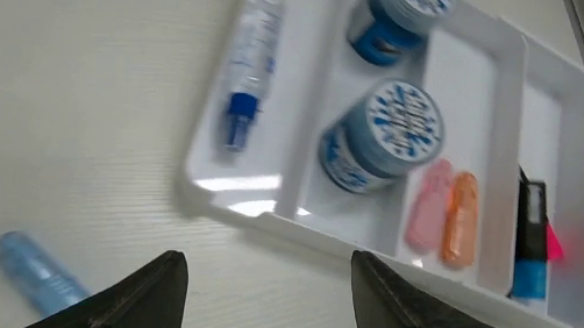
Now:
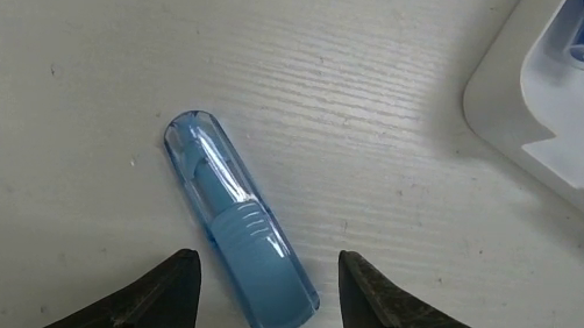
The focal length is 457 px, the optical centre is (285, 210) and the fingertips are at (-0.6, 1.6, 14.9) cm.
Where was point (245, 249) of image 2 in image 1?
[58, 304]
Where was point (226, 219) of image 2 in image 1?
[42, 289]
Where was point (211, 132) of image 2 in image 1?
[25, 242]
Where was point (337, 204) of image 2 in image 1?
[117, 264]
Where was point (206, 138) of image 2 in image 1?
[20, 246]
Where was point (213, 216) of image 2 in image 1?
[35, 289]
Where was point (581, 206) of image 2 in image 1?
[264, 227]
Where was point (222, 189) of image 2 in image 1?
[34, 273]
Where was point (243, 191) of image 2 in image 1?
[50, 271]
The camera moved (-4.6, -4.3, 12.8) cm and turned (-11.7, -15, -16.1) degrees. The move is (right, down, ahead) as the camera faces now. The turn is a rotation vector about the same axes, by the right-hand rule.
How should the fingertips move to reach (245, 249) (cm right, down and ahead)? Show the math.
Match in image 1: (58, 304)
Lens distortion: small
Corrected for the turn = (58, 304) rotated by (11.7, 15, 16.1) degrees = (190, 162)
Parallax in y = 162 - 249 = -87 px
Pixels from centre = 162 - 210 = -48 px
Depth = (focal length * move down - pixels from centre * move ahead) / parallax = (457 * (-4.3) - (-48) * 12.8) / (-87) = (-1965.1 - (-614.4)) / (-87) = -1350.7 / (-87) = 15.5 cm
Right of the camera = (x - centre x) * depth / focal length = (245 - 285) * 15.5 / 457 = -1.4 cm
Down from the camera = (y - centre y) * depth / focal length = (249 - 210) * 15.5 / 457 = 1.3 cm
Offset = (right, down, depth) - fingertips = (-1.4, 1.3, 15.5) - (-0.6, 1.6, 14.9) = (-0.8, -0.3, 0.6) cm
Between the fingers? maybe
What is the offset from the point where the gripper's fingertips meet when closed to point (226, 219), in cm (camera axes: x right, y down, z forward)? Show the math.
Match in image 1: (42, 289)
Lens distortion: small
Corrected for the turn = (42, 289) rotated by (11.7, 15, 16.1) degrees = (180, 145)
Parallax in y = 145 - 219 = -74 px
Pixels from centre = 145 - 210 = -65 px
Depth = (focal length * move down - pixels from centre * move ahead) / parallax = (457 * (-4.3) - (-65) * 12.8) / (-74) = (-1965.1 - (-832)) / (-74) = -1133.1 / (-74) = 15.3 cm
Right of the camera = (x - centre x) * depth / focal length = (226 - 285) * 15.3 / 457 = -2.0 cm
Down from the camera = (y - centre y) * depth / focal length = (219 - 210) * 15.3 / 457 = 0.3 cm
Offset = (right, down, depth) - fingertips = (-2.0, 0.3, 15.3) - (-0.6, 1.6, 14.9) = (-1.4, -1.3, 0.4) cm
Between the fingers? maybe
